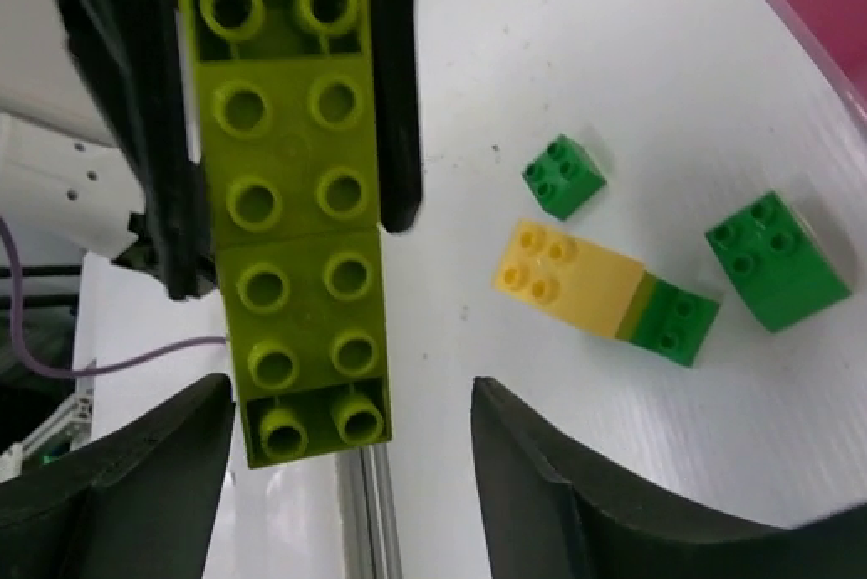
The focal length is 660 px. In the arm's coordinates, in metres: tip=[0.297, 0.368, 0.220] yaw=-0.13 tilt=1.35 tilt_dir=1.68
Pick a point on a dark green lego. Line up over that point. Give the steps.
Dark green lego: pixel (783, 279)
Going straight down, the gripper lands at: (712, 471)
Error right in the picture ≈ 0.048 m
Error up in the picture ≈ 0.068 m
Picture right, in the arm's axes = (cos(yaw), sin(yaw)) = (cos(-0.13), sin(-0.13)) = (0.992, -0.130)
Picture up, in the arm's axes = (-sin(yaw), cos(yaw)) = (0.130, 0.992)
Move = error right · picture right + error up · picture up = 0.048 · (0.992, -0.130) + 0.068 · (0.130, 0.992) = (0.056, 0.061) m
New position = tip + move = (0.297, 0.368) + (0.056, 0.061) = (0.353, 0.429) m
Distance to move = √(0.056² + 0.061²) = 0.083 m
Lined up to begin with (within 0.02 m)? 0.083 ≥ 0.02, so no
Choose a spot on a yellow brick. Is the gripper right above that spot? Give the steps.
Yellow brick: pixel (586, 284)
Going straight down, the gripper lands at: (712, 471)
Error right in the picture ≈ -0.003 m
Error up in the picture ≈ 0.062 m
Picture right, in the arm's axes = (cos(yaw), sin(yaw)) = (cos(-0.13), sin(-0.13)) = (0.992, -0.130)
Picture up, in the arm's axes = (-sin(yaw), cos(yaw)) = (0.130, 0.992)
Move = error right · picture right + error up · picture up = -0.003 · (0.992, -0.130) + 0.062 · (0.130, 0.992) = (0.005, 0.062) m
New position = tip + move = (0.297, 0.368) + (0.005, 0.062) = (0.302, 0.430) m
Distance to move = √(0.005² + 0.062²) = 0.062 m
Lined up (within 0.02 m)? 0.062 ≥ 0.02, so no
